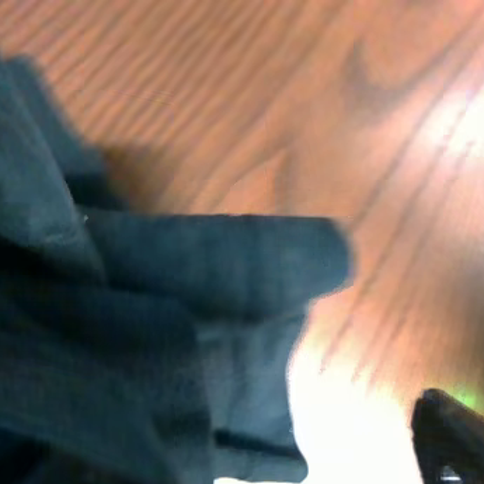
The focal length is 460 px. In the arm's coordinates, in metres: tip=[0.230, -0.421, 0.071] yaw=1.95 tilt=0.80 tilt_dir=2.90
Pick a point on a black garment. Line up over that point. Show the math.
Black garment: pixel (87, 323)
Where the gripper would land: (152, 378)
Offset right in the picture ≈ -0.028 m
Offset up in the picture ≈ 0.019 m
Picture right, in the arm's axes = (cos(yaw), sin(yaw)) = (cos(1.95), sin(1.95)) = (-0.370, 0.929)
Picture up, in the arm's axes = (-sin(yaw), cos(yaw)) = (-0.929, -0.370)
Move = offset right × picture right + offset up × picture up = -0.028 × (-0.370, 0.929) + 0.019 × (-0.929, -0.370) = (-0.007, -0.033) m
Goal = tip + move = (0.230, -0.421) + (-0.007, -0.033) = (0.223, -0.454) m
Length of the move = √((-0.007)² + (-0.033)²) = 0.034 m
Lined up before the move (within 0.02 m)? 0.034 ≥ 0.02, so no
